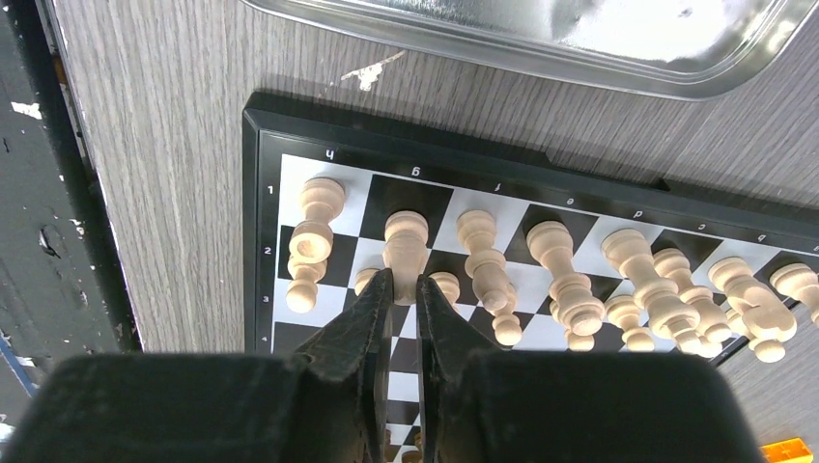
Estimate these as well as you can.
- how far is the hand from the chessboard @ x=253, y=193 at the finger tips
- The chessboard @ x=253, y=193 sits 2.6 in from the gripper's fingertips.
